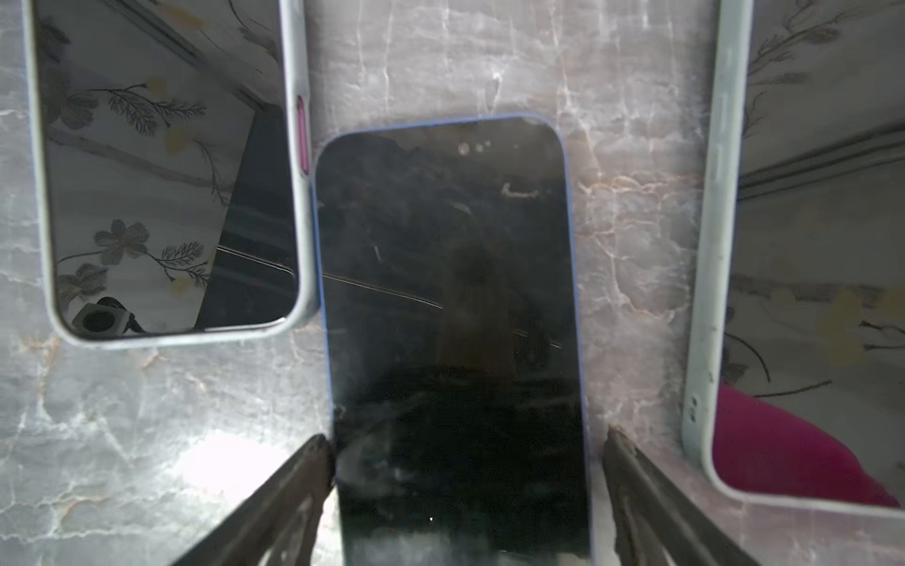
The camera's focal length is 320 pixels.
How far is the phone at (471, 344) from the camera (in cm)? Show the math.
Physical size ≈ 7.0 cm
Opposite edges: (328, 354), (577, 338)
Size in the image = √((577 - 328)² + (354 - 338)²) = 250 px
Depth = focal length × physical size / size in the image = 320 × 7.0 / 250 = 9.0 cm
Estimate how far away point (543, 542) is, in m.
0.089
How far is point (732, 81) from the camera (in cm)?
9.0
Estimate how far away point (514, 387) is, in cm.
9.0
